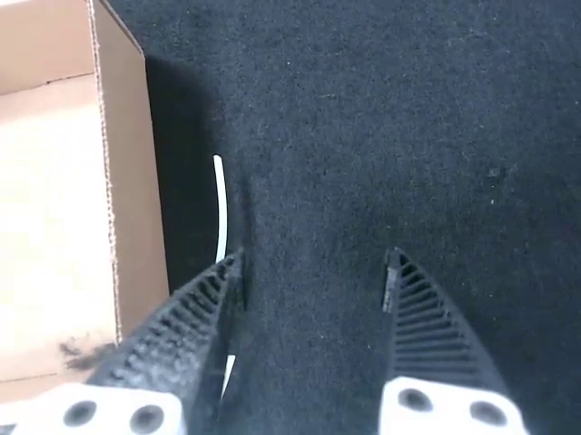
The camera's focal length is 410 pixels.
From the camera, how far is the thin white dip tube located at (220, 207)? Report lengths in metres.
0.183 m.
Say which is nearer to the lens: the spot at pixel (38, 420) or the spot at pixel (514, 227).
The spot at pixel (38, 420).
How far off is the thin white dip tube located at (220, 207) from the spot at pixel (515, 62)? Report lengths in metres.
0.144 m.
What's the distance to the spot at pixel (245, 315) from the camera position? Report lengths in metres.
0.174 m.
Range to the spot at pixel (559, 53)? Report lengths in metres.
0.179 m.
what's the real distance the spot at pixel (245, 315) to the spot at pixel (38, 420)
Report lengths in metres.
0.105 m.
